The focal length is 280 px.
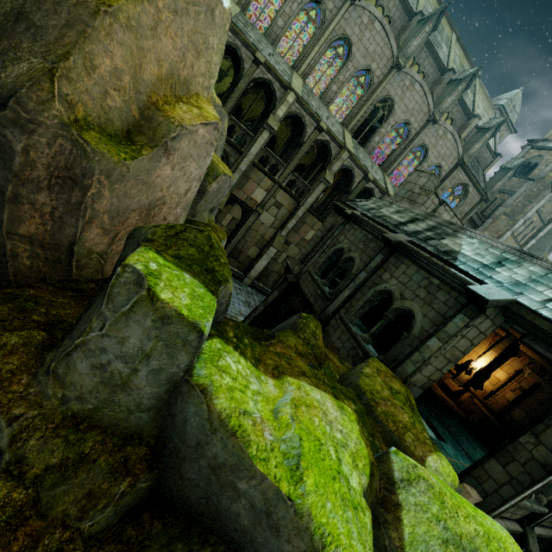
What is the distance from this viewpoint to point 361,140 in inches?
1613

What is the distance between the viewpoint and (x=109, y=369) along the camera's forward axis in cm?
221

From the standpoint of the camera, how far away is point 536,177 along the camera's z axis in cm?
3033

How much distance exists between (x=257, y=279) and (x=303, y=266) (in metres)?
12.1

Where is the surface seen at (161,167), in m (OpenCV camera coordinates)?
(-1.60, -1.51, 3.86)

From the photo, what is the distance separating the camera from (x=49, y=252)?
3195 mm

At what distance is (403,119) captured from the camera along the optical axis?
25.2 metres

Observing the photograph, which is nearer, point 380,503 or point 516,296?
point 380,503

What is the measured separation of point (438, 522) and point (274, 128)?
21.2m

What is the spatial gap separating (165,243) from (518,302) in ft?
26.1

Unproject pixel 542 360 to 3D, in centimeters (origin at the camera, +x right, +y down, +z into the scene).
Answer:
(1397, 442, 1449)

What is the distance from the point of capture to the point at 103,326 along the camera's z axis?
2.16 m

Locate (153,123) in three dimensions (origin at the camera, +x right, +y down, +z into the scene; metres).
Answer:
(-1.62, -2.02, 3.67)

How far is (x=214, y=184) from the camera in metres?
5.73

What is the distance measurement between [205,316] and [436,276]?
26.3 ft

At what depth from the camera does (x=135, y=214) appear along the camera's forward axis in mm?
3838

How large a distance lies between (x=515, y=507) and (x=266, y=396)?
985 cm

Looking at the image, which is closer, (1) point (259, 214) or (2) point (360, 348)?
(2) point (360, 348)

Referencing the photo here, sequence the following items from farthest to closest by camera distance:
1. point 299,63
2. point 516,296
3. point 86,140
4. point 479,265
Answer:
point 299,63, point 479,265, point 516,296, point 86,140

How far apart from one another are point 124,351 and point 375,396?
492 centimetres

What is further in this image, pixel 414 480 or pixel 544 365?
pixel 544 365

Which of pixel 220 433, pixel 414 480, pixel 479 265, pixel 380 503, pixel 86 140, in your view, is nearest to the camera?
pixel 220 433

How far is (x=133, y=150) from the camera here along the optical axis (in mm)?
3477
